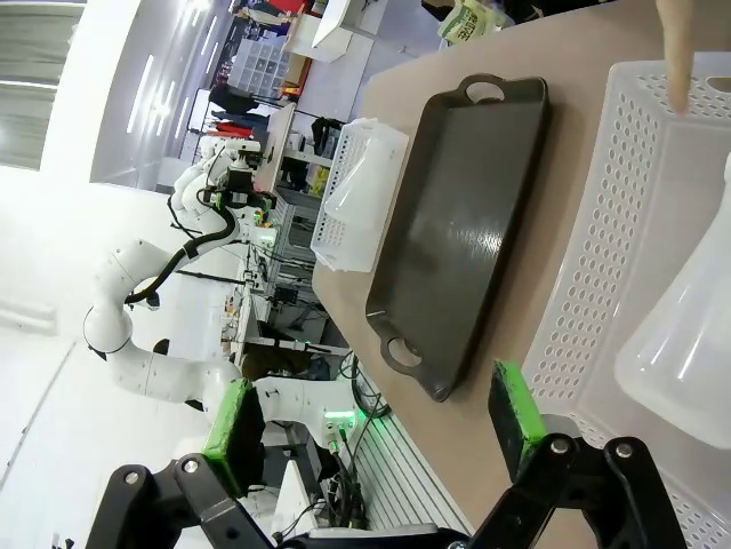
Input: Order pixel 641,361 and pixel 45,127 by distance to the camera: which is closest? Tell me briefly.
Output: Pixel 641,361 is closer to the camera.
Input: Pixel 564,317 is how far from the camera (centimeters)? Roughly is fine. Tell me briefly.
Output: Around 29 centimetres.
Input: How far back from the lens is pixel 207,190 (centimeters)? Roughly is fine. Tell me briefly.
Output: I'd say 83 centimetres.
